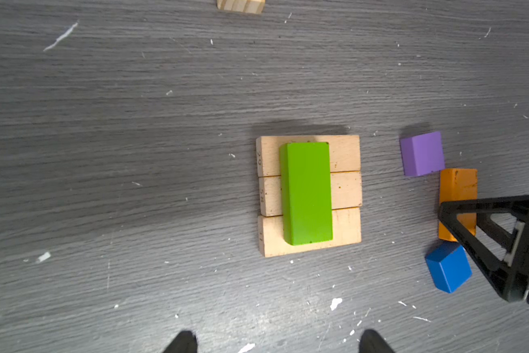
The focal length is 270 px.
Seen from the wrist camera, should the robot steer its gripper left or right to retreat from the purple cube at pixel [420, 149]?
Left.

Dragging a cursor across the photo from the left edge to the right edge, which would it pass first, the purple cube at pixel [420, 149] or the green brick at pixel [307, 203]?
The green brick.

